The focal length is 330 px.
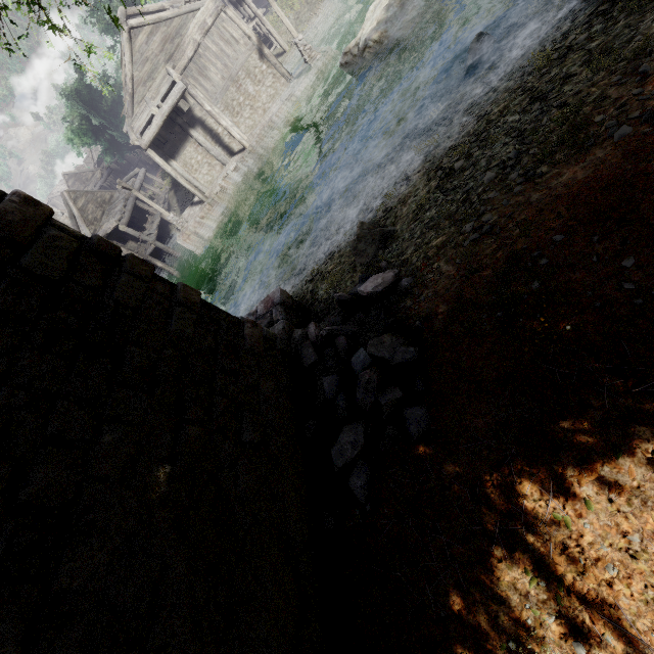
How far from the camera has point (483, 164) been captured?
263 inches

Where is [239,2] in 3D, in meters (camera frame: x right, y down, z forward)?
(-6.60, -24.51, 24.70)

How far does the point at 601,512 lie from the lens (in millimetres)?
2881

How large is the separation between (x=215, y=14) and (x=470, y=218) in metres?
23.2

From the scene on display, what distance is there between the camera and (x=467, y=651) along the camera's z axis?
3.12 metres

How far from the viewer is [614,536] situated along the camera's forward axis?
2.77 meters

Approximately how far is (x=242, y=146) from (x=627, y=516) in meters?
26.7

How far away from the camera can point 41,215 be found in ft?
12.8

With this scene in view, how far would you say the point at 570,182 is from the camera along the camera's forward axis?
181 inches

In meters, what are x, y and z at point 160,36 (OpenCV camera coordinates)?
(-9.78, -17.11, 19.25)

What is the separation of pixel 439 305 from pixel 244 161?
21.3 metres

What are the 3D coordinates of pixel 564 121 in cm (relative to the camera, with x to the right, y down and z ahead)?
(402, -348, 553)

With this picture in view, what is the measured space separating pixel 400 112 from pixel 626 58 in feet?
27.7

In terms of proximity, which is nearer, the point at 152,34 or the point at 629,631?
the point at 629,631

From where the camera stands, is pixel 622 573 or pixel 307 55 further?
pixel 307 55

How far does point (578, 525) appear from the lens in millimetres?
2943

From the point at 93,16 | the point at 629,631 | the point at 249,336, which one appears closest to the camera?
the point at 629,631

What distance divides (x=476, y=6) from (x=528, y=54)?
22.0 ft

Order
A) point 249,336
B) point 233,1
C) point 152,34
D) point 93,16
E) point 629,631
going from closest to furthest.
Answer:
1. point 629,631
2. point 249,336
3. point 152,34
4. point 233,1
5. point 93,16

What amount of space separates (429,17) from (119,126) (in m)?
39.0

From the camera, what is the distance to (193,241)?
2416 centimetres

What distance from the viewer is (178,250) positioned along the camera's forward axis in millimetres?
28203
